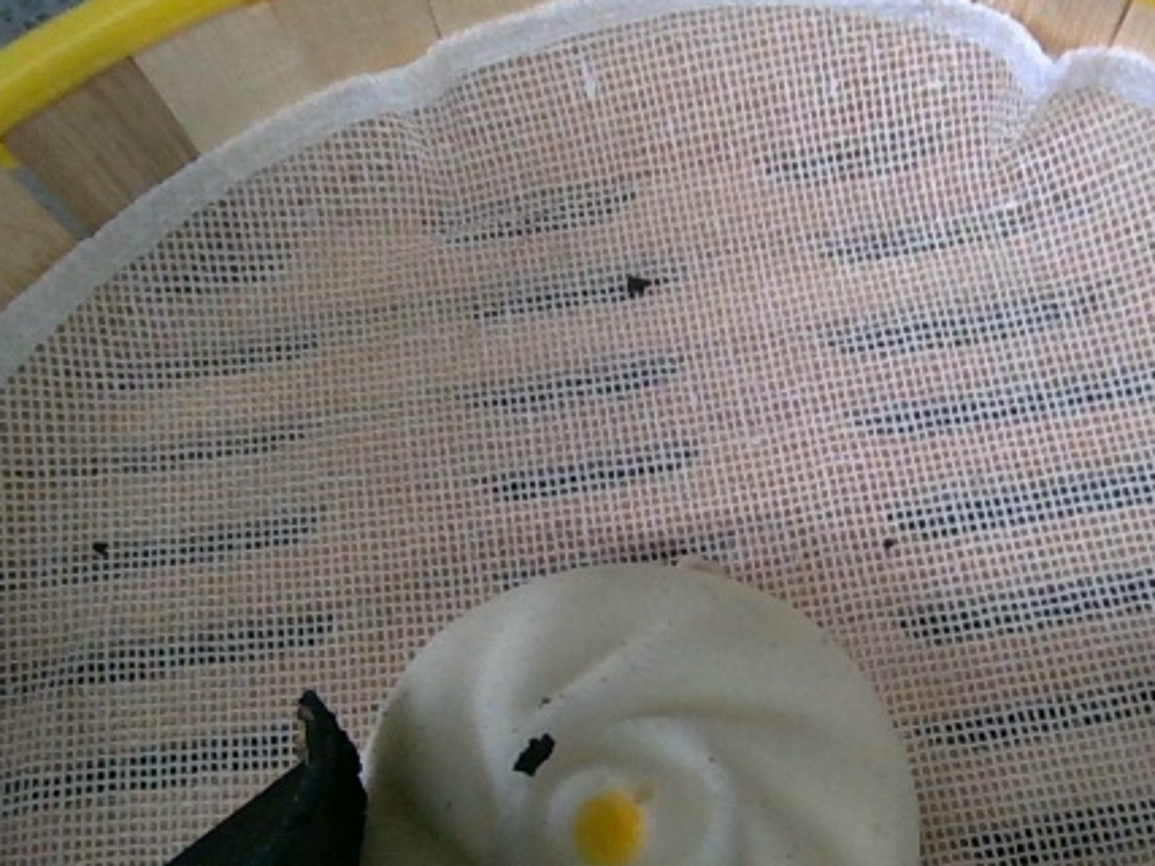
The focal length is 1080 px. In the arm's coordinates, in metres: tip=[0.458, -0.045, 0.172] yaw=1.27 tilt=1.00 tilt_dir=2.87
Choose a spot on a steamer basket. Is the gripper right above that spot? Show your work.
Steamer basket: pixel (50, 136)
Going straight down, the gripper lands at: (796, 784)
Gap right in the picture ≈ -0.084 m
Gap up in the picture ≈ 0.070 m
Picture right, in the arm's axes = (cos(yaw), sin(yaw)) = (cos(1.27), sin(1.27)) = (0.296, 0.955)
Picture up, in the arm's axes = (-sin(yaw), cos(yaw)) = (-0.955, 0.296)
Move = gap right · picture right + gap up · picture up = -0.084 · (0.296, 0.955) + 0.070 · (-0.955, 0.296) = (-0.092, -0.059) m
New position = tip + move = (0.458, -0.045) + (-0.092, -0.059) = (0.366, -0.104) m
Distance to move = √((-0.092)² + (-0.059)²) = 0.109 m
Lined up (within 0.02 m)? 0.109 ≥ 0.02, so no
